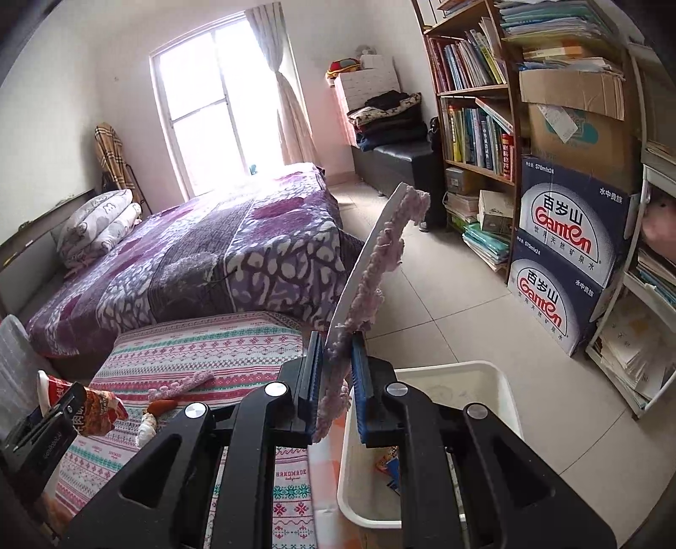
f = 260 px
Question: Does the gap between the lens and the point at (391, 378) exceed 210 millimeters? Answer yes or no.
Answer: No

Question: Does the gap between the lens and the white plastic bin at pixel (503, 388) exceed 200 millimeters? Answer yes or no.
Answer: Yes

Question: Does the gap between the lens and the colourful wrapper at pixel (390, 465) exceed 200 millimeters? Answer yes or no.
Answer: Yes

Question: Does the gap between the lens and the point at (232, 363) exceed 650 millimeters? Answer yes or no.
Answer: No

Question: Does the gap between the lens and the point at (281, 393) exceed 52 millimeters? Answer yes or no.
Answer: Yes

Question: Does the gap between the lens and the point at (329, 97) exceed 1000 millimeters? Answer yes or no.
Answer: Yes

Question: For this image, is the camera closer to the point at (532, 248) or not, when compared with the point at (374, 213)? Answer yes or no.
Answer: Yes

